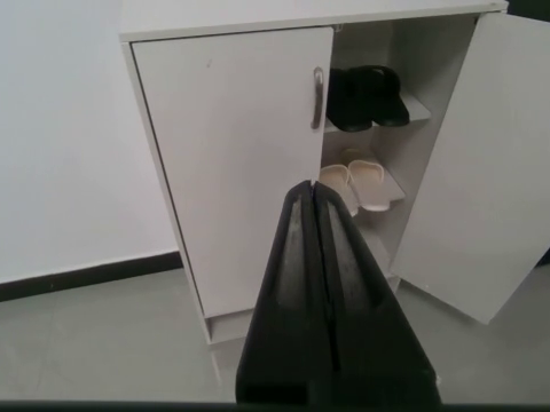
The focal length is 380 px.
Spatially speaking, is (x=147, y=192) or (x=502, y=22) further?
(x=147, y=192)

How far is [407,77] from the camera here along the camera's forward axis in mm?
710

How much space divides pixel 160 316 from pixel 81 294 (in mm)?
227

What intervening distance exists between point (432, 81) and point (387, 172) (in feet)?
0.825

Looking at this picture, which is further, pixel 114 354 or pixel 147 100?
pixel 114 354

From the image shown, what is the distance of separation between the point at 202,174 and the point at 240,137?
0.076 meters

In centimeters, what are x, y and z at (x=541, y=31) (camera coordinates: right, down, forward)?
(32.9, -21.6, 45.8)

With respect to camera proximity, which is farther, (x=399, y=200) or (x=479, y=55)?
(x=399, y=200)

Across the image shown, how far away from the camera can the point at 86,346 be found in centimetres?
90.0

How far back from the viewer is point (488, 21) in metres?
0.487

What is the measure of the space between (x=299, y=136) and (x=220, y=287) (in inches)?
13.75

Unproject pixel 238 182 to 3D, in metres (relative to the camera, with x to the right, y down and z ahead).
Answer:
(-0.053, -0.034, 0.553)

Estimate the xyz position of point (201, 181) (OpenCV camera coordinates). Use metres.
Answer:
(-0.104, -0.035, 0.534)

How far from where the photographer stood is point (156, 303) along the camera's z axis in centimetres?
97.5

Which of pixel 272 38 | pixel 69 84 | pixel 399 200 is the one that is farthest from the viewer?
pixel 399 200

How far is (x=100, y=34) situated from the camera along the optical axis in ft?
2.040

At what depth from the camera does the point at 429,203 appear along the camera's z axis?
70.4 cm

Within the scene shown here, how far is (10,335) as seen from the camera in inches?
35.97

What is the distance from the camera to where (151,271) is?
102.4cm

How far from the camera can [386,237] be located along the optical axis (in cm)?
90.9

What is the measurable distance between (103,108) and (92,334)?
0.555m

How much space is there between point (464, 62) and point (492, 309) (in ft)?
1.631

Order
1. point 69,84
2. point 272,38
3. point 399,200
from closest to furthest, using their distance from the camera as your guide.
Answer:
point 272,38 < point 69,84 < point 399,200
